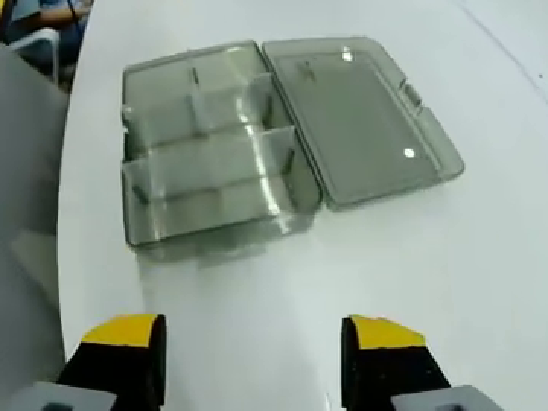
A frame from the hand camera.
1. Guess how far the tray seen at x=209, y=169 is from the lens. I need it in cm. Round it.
22
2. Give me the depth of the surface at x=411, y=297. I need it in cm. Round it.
20
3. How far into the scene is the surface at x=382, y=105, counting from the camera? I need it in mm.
244
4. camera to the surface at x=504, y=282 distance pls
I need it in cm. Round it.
20
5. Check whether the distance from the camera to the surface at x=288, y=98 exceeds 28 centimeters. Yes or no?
no
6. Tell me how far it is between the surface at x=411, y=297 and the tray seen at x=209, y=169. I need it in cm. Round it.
17
